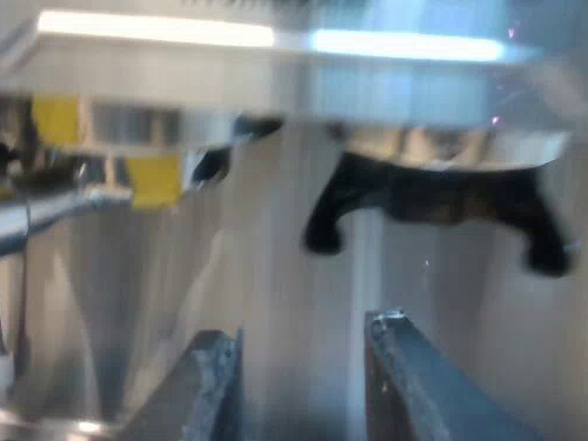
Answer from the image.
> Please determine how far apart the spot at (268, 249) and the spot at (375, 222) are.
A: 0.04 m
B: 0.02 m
A
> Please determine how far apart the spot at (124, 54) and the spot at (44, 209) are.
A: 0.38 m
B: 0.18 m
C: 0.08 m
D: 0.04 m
C
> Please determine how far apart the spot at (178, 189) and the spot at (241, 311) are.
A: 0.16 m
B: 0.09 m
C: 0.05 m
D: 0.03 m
B
